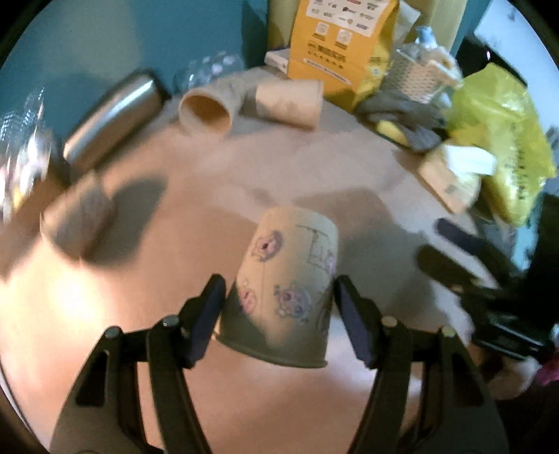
Operator: Would a 3 cm slot accommodate the cup widthwise?
Robot: nope
Operator: What is the distance between the steel flask at (x=111, y=118) and the wooden table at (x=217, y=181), measured point to point? In cm, please. A rough figure will do. Reply in plain English.
Robot: About 18 cm apart.
